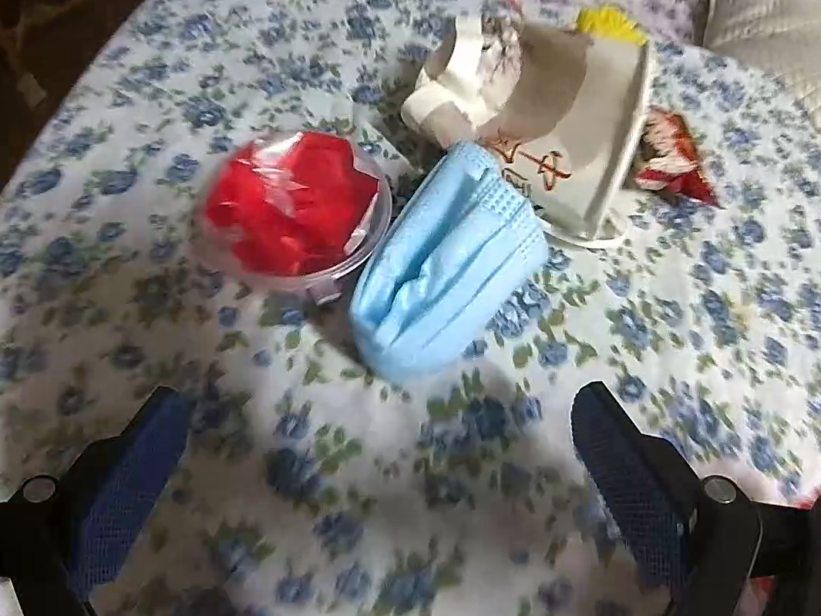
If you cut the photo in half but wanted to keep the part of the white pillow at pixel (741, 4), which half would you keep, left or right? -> Right
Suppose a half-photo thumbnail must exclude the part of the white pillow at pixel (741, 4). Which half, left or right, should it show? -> Left
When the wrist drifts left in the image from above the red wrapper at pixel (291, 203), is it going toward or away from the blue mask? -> Away from
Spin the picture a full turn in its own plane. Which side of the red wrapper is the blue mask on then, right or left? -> Right
